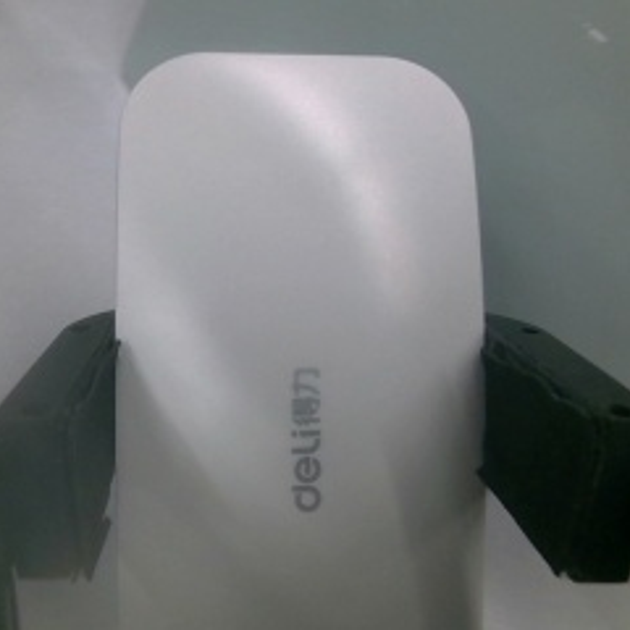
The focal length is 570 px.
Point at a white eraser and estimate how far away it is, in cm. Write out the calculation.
Location: (297, 316)
Opposite edges: (124, 342), (479, 342)
Apparent size = 479 - 124 = 355 px
Actual size ≈ 5.0 cm
Distance = focal length × actual size / apparent size = 570 × 5.0 / 355 = 8.0 cm
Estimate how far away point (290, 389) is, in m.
0.076
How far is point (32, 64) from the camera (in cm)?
24.2
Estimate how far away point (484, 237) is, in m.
0.136
